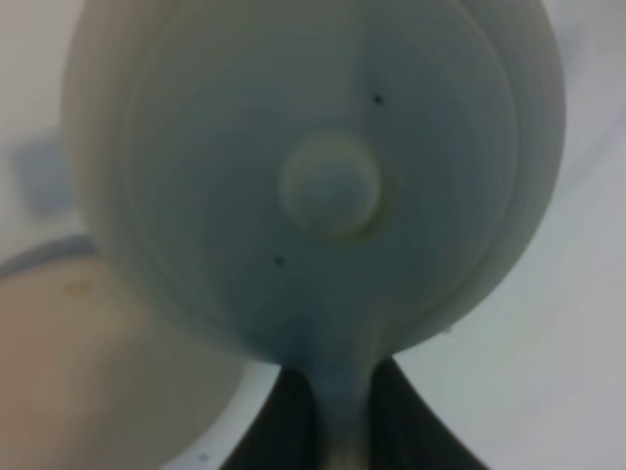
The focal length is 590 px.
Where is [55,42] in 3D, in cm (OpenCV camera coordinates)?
(-6.7, -5.0, 15.6)

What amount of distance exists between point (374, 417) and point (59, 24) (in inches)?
4.95

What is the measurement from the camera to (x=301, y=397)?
0.100 meters

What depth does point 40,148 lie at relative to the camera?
0.167m

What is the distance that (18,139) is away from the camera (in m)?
0.163

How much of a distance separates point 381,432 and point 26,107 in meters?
0.127

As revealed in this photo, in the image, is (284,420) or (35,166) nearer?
(284,420)

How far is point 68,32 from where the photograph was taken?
15.7 centimetres

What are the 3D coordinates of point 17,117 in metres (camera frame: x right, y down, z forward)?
(-0.079, -0.032, 0.160)

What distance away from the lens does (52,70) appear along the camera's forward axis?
0.159m

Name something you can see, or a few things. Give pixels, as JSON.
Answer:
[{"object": "little knob", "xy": [331, 187]}, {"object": "brown teapot", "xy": [323, 166]}]

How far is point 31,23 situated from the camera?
151 millimetres

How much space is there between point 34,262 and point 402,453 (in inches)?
5.43

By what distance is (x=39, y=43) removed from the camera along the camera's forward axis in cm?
15.4

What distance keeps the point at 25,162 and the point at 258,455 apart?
0.122 meters

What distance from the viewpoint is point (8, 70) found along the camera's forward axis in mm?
153

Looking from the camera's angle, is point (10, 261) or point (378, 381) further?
point (10, 261)

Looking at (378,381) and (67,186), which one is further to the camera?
(67,186)
